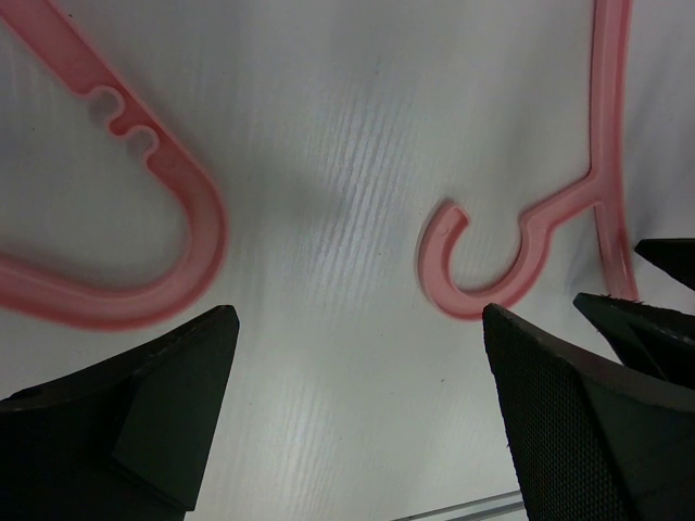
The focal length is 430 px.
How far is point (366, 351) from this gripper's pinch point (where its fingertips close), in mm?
76

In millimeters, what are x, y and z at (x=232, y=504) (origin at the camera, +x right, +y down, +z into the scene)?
(-65, 132, 227)

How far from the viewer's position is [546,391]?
0.318ft

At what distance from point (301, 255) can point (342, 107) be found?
6.4 cm

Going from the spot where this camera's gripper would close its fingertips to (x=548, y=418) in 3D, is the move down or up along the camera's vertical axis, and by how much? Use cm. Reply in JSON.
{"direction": "down", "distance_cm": 1.7}

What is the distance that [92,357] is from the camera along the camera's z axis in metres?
0.168

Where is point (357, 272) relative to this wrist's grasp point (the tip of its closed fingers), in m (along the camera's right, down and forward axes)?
(0.001, -0.014, 0.050)

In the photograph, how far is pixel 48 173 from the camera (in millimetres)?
138

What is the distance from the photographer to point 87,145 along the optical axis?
139 millimetres

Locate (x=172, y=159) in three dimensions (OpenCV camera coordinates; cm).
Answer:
(-6.4, -3.6, 15.0)

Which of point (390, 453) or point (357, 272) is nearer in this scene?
point (357, 272)

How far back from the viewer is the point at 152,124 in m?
0.144

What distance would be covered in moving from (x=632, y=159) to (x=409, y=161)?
14.4 centimetres

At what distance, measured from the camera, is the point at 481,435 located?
0.945 ft

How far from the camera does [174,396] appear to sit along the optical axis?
0.102m

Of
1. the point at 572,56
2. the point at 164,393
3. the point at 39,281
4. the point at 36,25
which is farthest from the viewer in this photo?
the point at 572,56

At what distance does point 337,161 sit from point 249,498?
18.7 cm

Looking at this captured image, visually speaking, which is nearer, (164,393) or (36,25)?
(164,393)

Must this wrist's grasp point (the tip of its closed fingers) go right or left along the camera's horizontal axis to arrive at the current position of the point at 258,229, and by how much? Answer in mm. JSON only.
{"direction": "left", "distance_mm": 39}

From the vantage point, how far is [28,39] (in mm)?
124

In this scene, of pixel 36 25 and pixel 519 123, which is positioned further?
pixel 519 123

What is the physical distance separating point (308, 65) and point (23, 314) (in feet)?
0.453

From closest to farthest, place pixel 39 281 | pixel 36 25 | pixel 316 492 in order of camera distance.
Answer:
pixel 36 25
pixel 39 281
pixel 316 492

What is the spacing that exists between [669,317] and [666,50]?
0.137 m

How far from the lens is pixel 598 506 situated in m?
0.077

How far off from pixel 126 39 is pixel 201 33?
0.91 inches

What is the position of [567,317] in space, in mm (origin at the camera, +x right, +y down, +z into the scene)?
(138, 36, 272)
